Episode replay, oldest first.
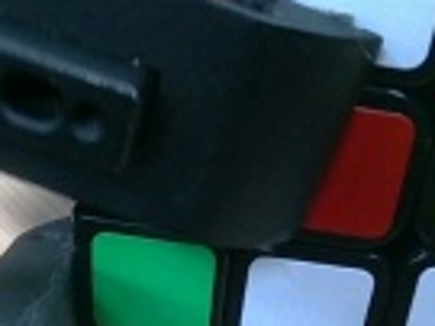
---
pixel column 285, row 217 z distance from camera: 7.0 cm
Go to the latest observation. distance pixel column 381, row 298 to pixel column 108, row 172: 4.1 cm
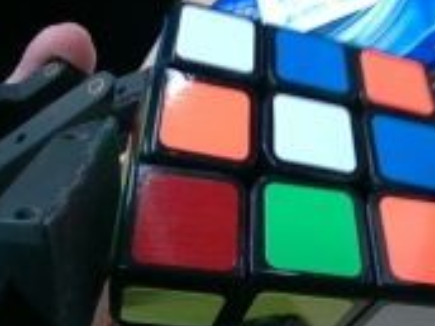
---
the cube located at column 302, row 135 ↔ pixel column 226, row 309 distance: 3.2 cm
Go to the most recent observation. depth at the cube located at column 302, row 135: 9.6 cm
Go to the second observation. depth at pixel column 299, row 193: 8.8 cm
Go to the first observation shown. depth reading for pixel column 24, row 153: 6.3 cm
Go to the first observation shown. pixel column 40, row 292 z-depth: 7.7 cm
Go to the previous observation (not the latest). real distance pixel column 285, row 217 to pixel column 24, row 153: 2.6 cm
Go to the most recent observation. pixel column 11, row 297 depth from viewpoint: 6.6 cm
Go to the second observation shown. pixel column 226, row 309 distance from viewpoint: 8.4 cm
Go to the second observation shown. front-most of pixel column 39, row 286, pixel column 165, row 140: pixel column 39, row 286
